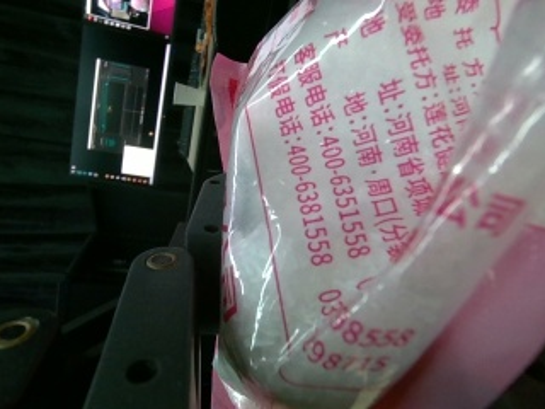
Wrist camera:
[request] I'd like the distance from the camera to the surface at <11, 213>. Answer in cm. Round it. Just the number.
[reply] 188
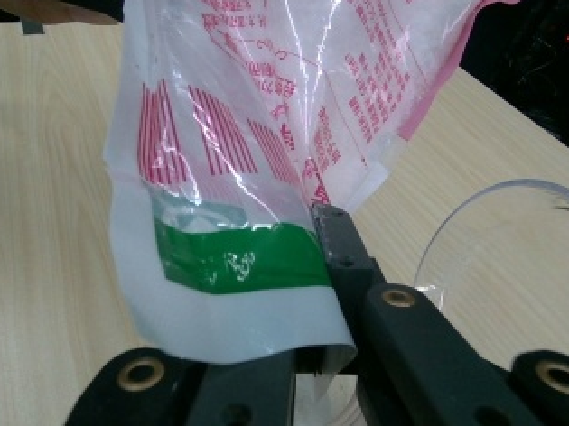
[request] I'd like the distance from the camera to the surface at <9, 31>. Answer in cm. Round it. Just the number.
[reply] 43
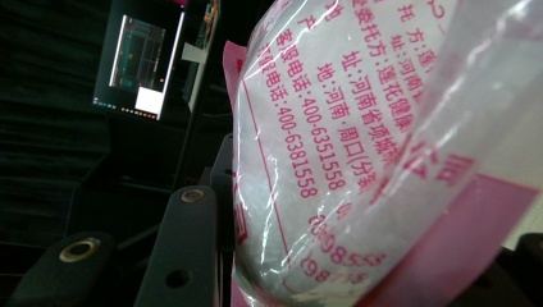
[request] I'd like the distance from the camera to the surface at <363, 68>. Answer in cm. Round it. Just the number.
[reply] 7
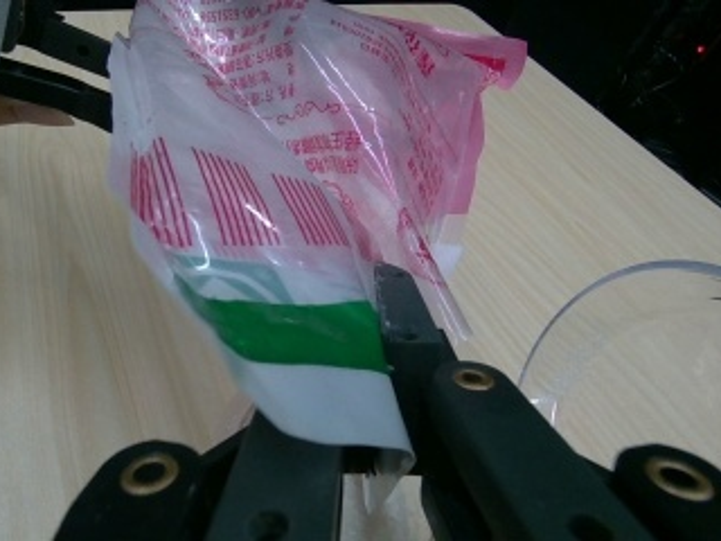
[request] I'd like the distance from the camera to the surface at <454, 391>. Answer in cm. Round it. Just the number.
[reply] 7
